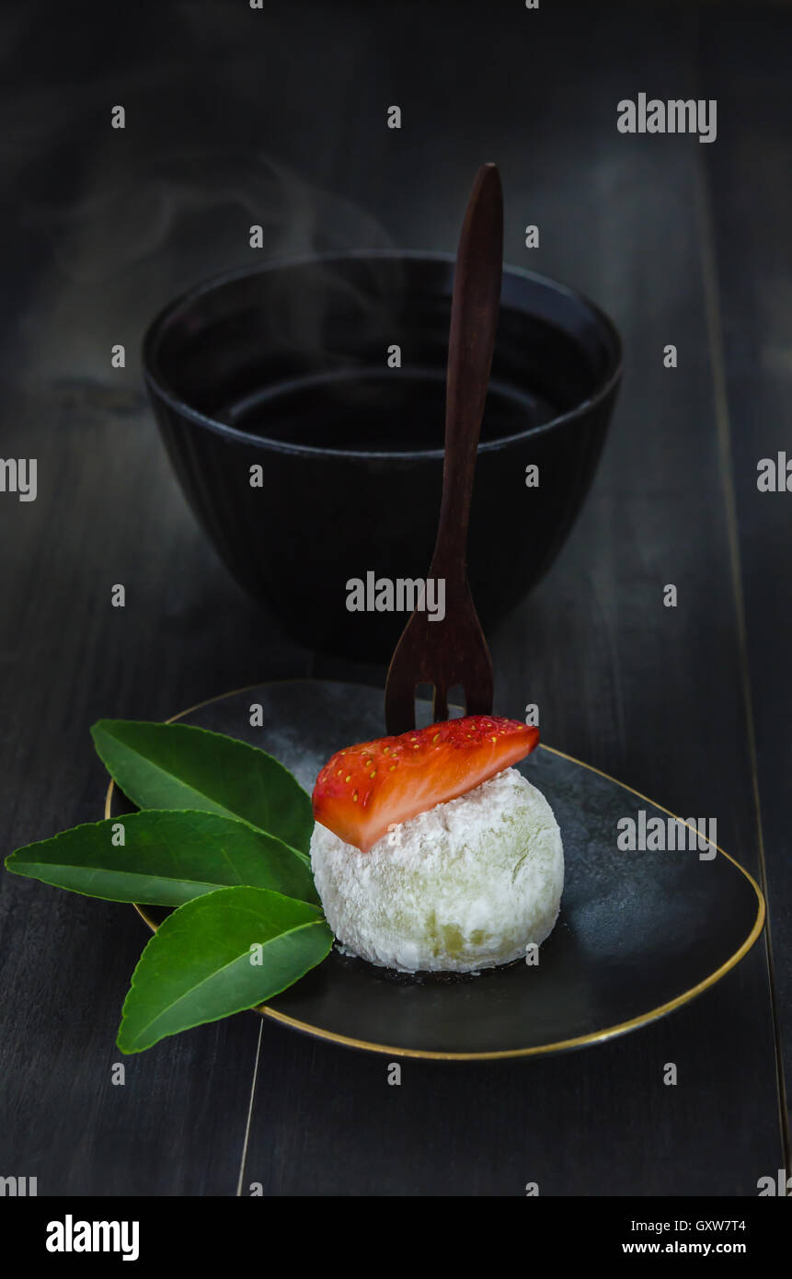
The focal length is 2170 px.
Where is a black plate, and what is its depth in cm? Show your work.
Pixel: (592, 937)
Endpoints: (111, 788), (716, 977)
Span in the image = sqrt((716 - 111)^2 + (977 - 788)^2) = 634 px
True span: about 11.5 cm
Distance from the camera = focal length * true span / span in the image = 2170 * 11.5 / 634 = 39.4 cm
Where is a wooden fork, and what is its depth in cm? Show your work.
Pixel: (466, 402)
Endpoints: (435, 720), (489, 164)
Span in the image = sqrt((489 - 435)^2 + (720 - 164)^2) = 559 px
True span: about 10.9 cm
Distance from the camera = focal length * true span / span in the image = 2170 * 10.9 / 559 = 42.3 cm
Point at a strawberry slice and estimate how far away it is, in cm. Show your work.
Pixel: (413, 774)
Endpoints: (314, 812), (533, 728)
Span in the image = sqrt((533 - 314)^2 + (812 - 728)^2) = 235 px
True span: about 4.4 cm
Distance from the camera = focal length * true span / span in the image = 2170 * 4.4 / 235 = 40.6 cm
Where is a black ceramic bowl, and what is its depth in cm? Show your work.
Pixel: (373, 429)
Endpoints: (159, 425), (601, 436)
Span in the image = sqrt((601 - 159)^2 + (436 - 425)^2) = 442 px
True span: about 10.2 cm
Distance from the camera = focal length * true span / span in the image = 2170 * 10.2 / 442 = 50.1 cm
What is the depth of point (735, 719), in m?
0.49
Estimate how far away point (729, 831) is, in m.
0.46
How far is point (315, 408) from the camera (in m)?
0.53
